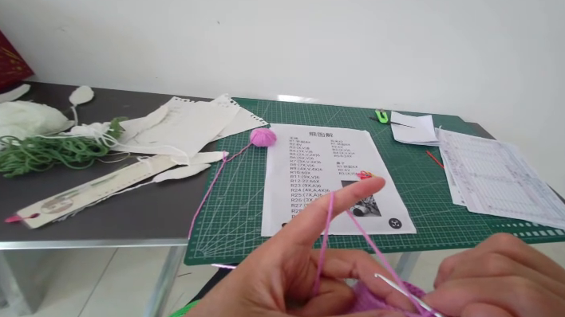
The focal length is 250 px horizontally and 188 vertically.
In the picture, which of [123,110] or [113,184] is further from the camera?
[123,110]

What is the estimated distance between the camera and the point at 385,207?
357mm

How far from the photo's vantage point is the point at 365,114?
580mm

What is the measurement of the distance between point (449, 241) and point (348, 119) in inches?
14.57

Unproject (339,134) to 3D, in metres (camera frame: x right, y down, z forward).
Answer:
(0.116, -0.066, 0.502)

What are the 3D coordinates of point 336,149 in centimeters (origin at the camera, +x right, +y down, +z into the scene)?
(10.1, -2.4, 46.2)

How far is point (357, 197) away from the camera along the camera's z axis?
0.14 metres

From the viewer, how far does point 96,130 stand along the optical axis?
399 millimetres

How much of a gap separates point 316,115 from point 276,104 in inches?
3.73

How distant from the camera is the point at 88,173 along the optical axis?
15.34 inches

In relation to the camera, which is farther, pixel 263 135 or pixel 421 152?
pixel 421 152

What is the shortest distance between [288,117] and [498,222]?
448 mm

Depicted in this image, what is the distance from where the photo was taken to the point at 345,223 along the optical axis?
34.1cm

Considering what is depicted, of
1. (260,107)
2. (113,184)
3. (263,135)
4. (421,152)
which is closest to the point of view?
(113,184)

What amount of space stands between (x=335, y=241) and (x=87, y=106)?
52.0 cm

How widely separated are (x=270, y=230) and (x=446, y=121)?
1.806 ft

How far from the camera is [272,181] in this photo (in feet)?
1.27

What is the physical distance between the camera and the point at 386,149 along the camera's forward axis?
47.7cm

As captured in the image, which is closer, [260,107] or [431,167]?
[431,167]

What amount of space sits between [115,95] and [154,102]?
7.4cm

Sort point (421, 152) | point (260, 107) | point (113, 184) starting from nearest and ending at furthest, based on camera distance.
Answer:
point (113, 184) < point (421, 152) < point (260, 107)

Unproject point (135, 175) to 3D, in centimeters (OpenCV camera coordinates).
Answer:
(-19.3, 3.0, 37.4)

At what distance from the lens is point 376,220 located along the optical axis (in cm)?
34.0
